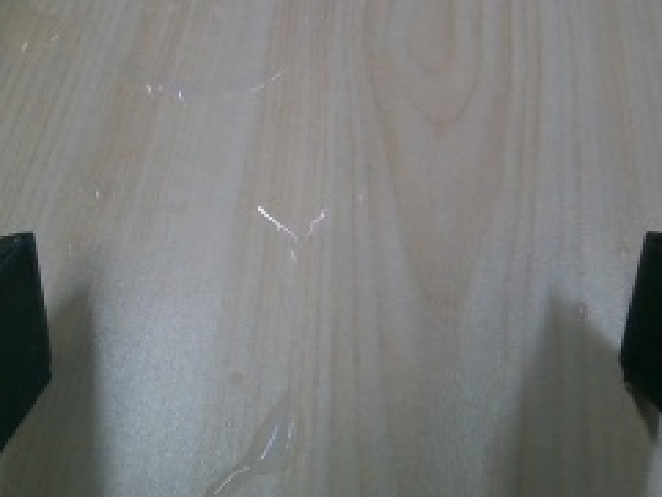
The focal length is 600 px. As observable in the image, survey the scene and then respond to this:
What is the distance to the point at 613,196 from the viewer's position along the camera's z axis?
0.115 meters

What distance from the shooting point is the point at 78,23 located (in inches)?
4.79

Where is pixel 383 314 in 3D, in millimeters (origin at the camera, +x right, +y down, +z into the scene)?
(8, 11, 101)

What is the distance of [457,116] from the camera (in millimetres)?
120

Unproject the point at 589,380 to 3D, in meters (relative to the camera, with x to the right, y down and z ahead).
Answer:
(0.041, 0.021, 0.100)

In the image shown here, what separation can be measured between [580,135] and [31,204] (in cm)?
10.5

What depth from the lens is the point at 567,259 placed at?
10.9 cm

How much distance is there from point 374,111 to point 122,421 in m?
0.073

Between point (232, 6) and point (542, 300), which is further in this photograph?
point (232, 6)

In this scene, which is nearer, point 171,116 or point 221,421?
point 221,421

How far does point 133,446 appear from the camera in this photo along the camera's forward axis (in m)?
0.089

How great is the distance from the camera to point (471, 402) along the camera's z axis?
0.097m

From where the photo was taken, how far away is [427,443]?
9.4cm

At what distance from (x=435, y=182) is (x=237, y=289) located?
0.138 ft

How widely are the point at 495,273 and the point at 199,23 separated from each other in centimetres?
8.0

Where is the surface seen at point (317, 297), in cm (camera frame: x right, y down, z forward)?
(-0.3, 0.8, 10.1)

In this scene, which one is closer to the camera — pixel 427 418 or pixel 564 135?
pixel 427 418

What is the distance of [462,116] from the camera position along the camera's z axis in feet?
0.394

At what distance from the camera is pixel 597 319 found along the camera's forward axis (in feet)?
0.343

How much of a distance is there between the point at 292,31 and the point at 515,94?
4.8cm

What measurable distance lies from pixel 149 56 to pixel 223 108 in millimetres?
21
